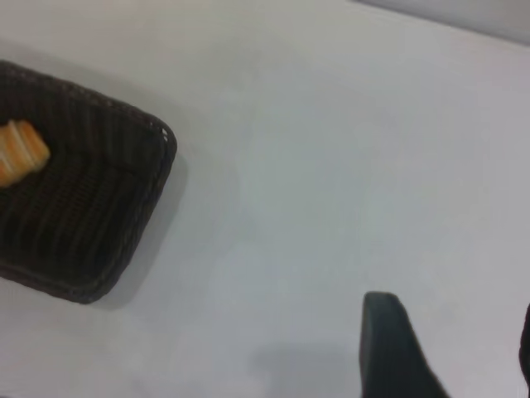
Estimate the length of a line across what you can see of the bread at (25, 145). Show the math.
True size ≈ 5.9 cm
Edge pixels: (25, 121), (25, 176)
Size in pixels = 176 - 121 = 55 px
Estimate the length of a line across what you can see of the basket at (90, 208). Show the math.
True size ≈ 19.6 cm
Edge pixels: (28, 286), (93, 91)
Size in pixels = √((93 - 28)² + (286 - 91)²) = 206 px
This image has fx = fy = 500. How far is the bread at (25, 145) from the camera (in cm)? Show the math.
Distance = focal length · true size / size in pixels = 500 · 5.9 / 55 = 53.6 cm
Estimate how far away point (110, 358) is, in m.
0.53
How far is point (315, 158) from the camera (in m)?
0.61
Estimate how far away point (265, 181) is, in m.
0.60
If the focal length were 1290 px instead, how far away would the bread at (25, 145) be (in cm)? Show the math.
Distance = focal length · true size / size in pixels = 1290 · 5.9 / 55 = 138.4 cm
